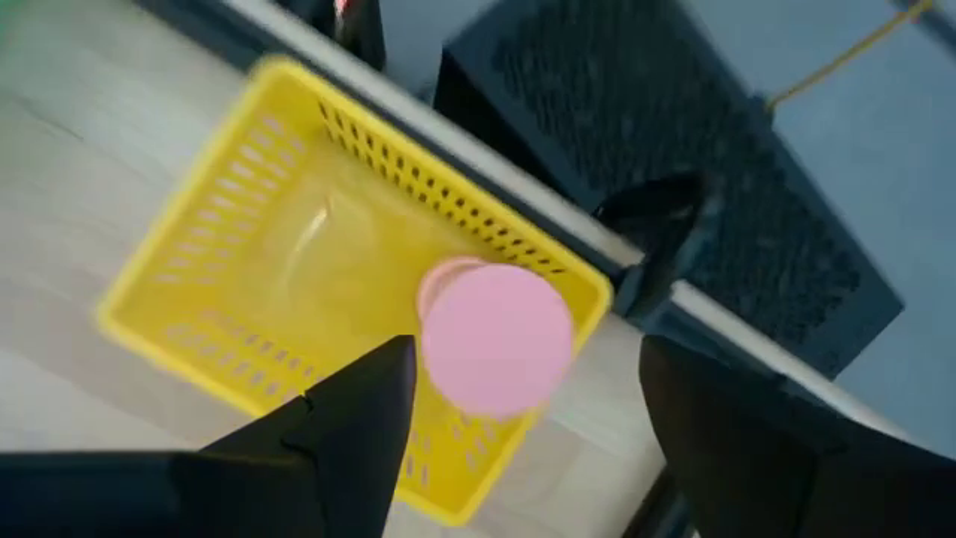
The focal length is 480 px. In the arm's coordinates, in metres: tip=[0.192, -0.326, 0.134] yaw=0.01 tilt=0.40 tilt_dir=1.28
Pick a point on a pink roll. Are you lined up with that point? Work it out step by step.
Pink roll: at (496, 336)
Spot straight below the gripper: (506, 341)
Gap right in the image ~ -0.002 m
Gap up in the image ~ 0.001 m
Image right, in the arm's axes = (cos(yaw), sin(yaw)) = (cos(0.01), sin(0.01)) = (1.000, 0.010)
Image up, in the arm's axes = (-sin(yaw), cos(yaw)) = (-0.010, 1.000)
Move = gap right * image right + gap up * image up = -0.002 * (1.000, 0.010) + 0.001 * (-0.010, 1.000) = (-0.002, 0.001) m
Target = tip + move = (0.192, -0.326) + (-0.002, 0.001) = (0.190, -0.325) m
Distance to move = sqrt((-0.002)**2 + 0.001**2) = 0.002 m
Lined up (within 0.02 m)? 0.002 < 0.02, so yes
